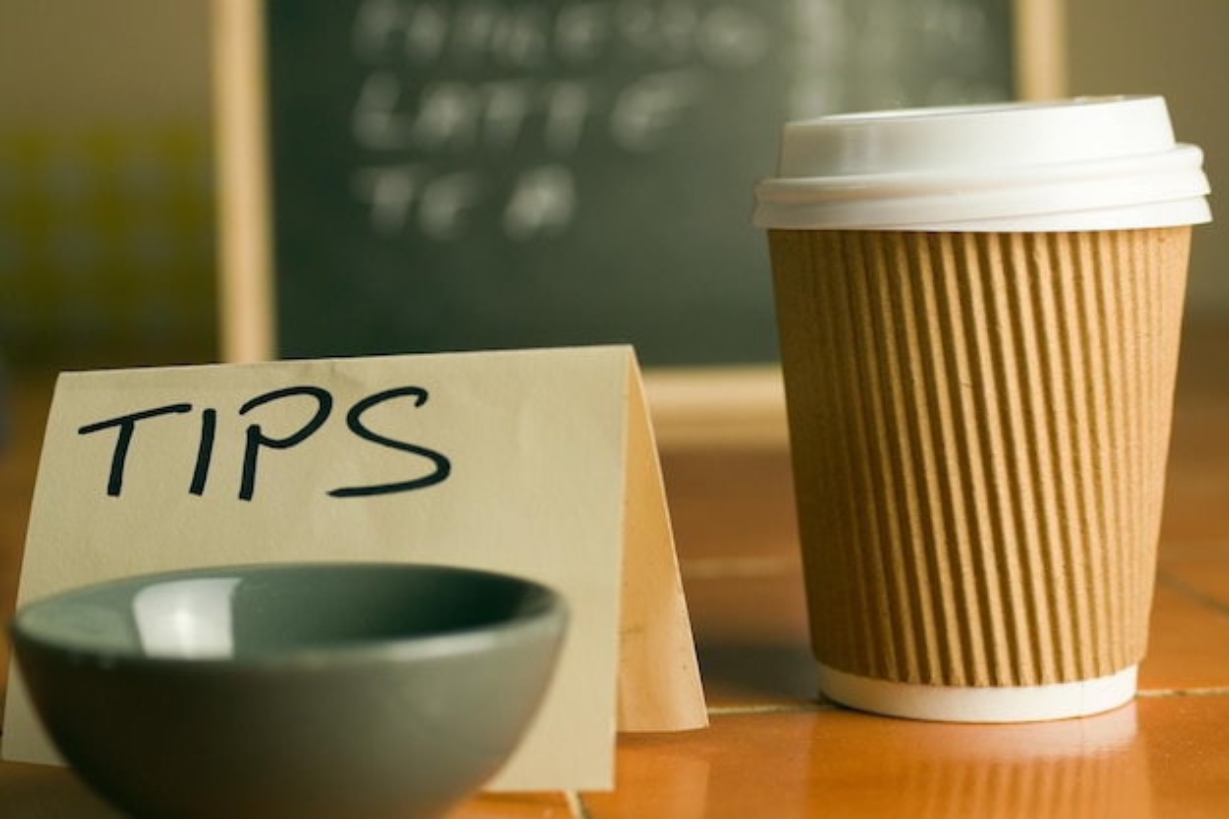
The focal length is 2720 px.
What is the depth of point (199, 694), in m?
0.444
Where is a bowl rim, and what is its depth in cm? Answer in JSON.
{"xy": [303, 655], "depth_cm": 44.3}
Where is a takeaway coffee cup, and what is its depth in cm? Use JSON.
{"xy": [978, 397], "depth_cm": 56.5}
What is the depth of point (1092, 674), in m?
0.583
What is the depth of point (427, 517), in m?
0.543
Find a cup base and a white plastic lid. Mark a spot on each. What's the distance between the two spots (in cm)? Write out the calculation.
Cup base: at (980, 700), depth: about 57.9 cm
White plastic lid: at (990, 167), depth: about 55.5 cm
Gap in the image plane: about 11.1 cm
Depth gap = 57.9 - 55.5 = 2.4 cm
Total distance = sqrt(gap in the image plane^2 + depth gap^2) = sqrt(11.1^2 + 2.4^2) = 11.4 cm
